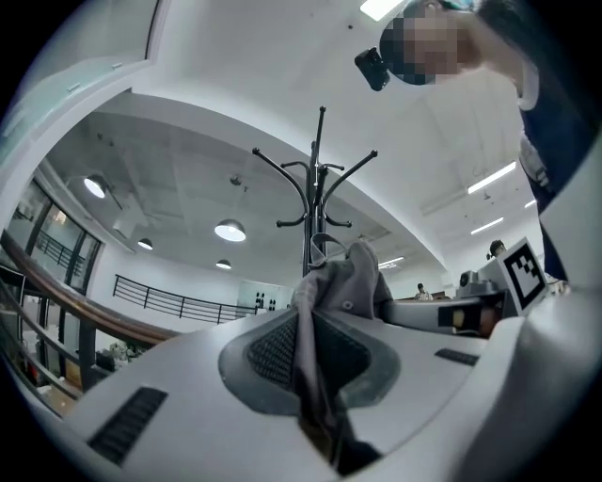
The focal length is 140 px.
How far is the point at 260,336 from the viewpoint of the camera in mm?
65

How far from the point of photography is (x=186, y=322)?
381.9cm

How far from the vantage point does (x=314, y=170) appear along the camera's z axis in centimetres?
42.2

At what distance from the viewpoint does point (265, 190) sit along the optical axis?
8.719ft

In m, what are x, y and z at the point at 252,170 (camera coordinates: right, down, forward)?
(-0.863, -1.201, 2.249)

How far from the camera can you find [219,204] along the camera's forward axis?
2.980 metres

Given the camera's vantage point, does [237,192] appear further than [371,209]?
Yes

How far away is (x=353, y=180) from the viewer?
127.1cm

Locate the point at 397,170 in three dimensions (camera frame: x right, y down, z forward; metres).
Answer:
(1.926, -1.403, 2.401)

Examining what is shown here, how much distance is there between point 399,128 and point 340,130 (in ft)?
3.318

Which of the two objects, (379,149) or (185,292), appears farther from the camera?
(185,292)

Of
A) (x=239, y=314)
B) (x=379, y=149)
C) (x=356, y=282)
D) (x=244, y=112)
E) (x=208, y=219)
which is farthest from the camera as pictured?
(x=239, y=314)

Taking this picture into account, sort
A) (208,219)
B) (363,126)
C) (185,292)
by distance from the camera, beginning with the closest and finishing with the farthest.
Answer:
1. (363,126)
2. (208,219)
3. (185,292)

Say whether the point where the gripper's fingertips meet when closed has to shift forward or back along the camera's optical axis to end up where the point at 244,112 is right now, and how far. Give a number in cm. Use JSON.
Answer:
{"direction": "forward", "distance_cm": 71.8}

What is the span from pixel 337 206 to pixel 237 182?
1.952 metres

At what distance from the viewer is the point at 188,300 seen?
422.3cm

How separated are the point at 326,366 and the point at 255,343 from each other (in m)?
0.057

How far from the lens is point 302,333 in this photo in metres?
0.094

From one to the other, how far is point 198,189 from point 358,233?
404.0 cm

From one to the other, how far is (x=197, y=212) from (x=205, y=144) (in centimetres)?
202.6

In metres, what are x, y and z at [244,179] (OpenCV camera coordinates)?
(-1.076, -1.123, 2.403)

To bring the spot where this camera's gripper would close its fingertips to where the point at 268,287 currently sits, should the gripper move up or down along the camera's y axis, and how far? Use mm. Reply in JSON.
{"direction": "down", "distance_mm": 2280}

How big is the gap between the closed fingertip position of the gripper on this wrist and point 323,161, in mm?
1223

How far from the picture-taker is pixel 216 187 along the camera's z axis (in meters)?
2.539

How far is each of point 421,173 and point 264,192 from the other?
3.349 m

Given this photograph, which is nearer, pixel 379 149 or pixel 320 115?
pixel 320 115

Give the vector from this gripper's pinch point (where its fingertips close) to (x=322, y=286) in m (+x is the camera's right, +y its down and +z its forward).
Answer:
(0.009, -0.014, 0.005)
